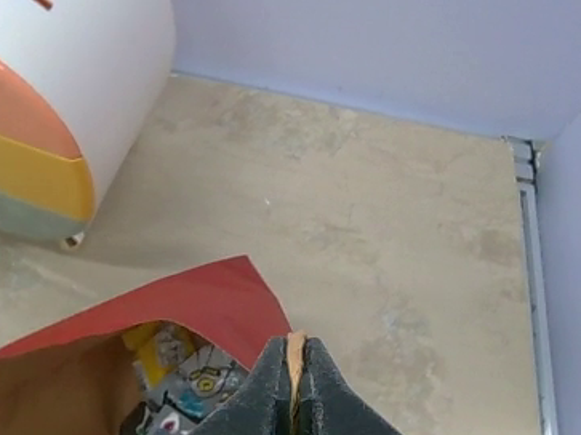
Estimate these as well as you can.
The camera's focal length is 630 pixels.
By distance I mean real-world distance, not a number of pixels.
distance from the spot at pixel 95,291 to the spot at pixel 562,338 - 48.4 centimeters.
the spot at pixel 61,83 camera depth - 40.9 centimeters.
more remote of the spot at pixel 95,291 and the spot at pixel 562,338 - The spot at pixel 562,338.
